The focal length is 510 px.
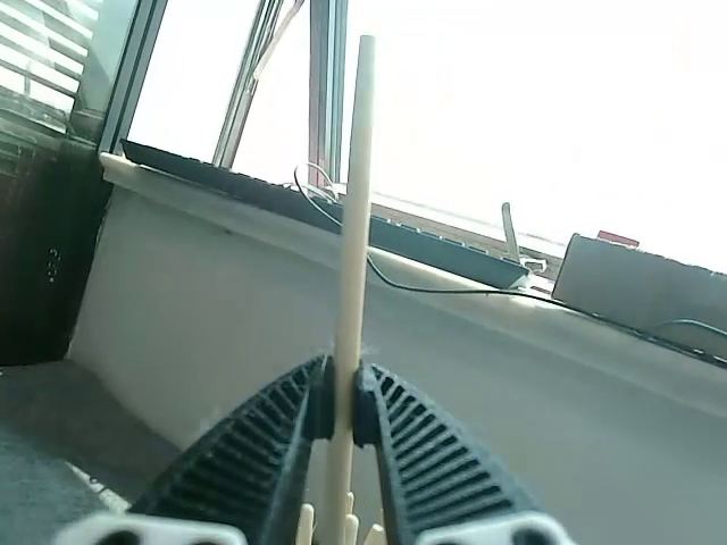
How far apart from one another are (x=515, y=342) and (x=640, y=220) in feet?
1.440

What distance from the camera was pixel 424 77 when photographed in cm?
81.5

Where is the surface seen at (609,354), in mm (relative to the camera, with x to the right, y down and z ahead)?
(153, 54, 339)

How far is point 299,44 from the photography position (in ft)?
2.681

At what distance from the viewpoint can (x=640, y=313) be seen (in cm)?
33.8

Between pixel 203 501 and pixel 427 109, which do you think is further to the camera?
pixel 427 109

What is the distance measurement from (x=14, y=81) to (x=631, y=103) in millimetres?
738

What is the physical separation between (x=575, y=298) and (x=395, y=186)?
1.907ft

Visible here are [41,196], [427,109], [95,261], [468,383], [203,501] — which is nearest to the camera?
[203,501]

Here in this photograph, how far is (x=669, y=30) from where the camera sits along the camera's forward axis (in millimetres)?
648

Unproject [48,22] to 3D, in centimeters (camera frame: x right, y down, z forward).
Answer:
(-34.8, -26.6, 54.0)

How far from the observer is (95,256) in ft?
2.144

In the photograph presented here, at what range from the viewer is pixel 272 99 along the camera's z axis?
810 millimetres

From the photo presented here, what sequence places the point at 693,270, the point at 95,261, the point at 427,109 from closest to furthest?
the point at 693,270
the point at 95,261
the point at 427,109

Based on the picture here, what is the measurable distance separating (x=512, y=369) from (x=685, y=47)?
520 millimetres

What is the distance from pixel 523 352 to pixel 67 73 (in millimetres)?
570

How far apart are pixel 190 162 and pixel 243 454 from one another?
477 mm

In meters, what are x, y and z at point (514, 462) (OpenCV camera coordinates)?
(0.105, 0.146, 0.395)

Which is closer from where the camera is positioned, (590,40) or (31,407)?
(31,407)

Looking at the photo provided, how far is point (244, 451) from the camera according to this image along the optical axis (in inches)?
3.62

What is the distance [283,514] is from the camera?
0.272 feet

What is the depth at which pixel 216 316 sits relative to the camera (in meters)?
0.551

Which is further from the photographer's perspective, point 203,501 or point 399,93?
point 399,93
